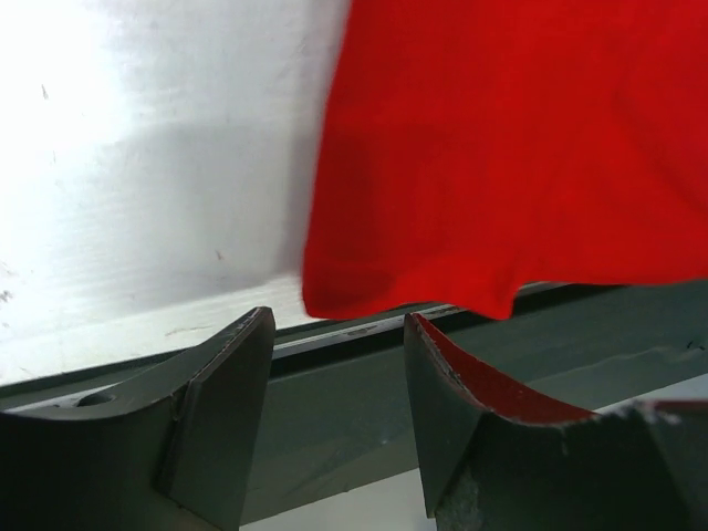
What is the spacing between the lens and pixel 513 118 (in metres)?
0.15

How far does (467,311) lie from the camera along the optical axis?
210 millimetres

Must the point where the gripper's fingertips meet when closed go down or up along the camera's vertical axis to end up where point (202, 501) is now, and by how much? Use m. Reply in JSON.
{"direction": "down", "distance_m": 0.028}

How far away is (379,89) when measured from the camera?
0.13 m

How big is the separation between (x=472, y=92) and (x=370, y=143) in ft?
0.12

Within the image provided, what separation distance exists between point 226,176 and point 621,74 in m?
0.14

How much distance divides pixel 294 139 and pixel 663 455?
0.12m

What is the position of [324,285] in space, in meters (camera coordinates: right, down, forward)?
(-0.010, 0.006, 0.168)

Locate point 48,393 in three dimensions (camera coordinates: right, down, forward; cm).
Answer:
(-11.6, 4.7, 16.5)

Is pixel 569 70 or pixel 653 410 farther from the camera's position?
pixel 569 70

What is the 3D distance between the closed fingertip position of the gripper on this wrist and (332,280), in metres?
0.02

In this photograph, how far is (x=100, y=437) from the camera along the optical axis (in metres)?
0.05

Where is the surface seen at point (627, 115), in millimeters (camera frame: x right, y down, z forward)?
(103, -58, 160)

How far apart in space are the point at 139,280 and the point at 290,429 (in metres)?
0.12

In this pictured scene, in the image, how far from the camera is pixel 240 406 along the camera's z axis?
0.364 feet

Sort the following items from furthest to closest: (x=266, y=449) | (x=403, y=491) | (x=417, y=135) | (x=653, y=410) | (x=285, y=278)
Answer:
(x=403, y=491) > (x=266, y=449) > (x=285, y=278) > (x=417, y=135) > (x=653, y=410)

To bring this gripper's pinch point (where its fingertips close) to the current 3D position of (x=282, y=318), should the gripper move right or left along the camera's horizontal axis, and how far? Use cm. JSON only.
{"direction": "left", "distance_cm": 2.3}

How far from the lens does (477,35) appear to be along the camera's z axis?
0.417 ft

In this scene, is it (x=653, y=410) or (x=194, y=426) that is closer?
(x=653, y=410)

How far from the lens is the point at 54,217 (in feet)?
0.41

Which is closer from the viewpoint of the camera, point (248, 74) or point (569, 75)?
point (248, 74)

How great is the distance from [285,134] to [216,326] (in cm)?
8.1

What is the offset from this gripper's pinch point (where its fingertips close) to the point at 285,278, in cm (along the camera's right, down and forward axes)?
(-2.0, -1.4, 1.5)

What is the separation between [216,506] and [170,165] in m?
0.09

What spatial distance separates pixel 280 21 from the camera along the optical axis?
0.11 meters

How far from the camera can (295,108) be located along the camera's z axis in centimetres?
12.6

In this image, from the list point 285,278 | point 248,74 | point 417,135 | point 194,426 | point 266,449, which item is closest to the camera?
point 194,426
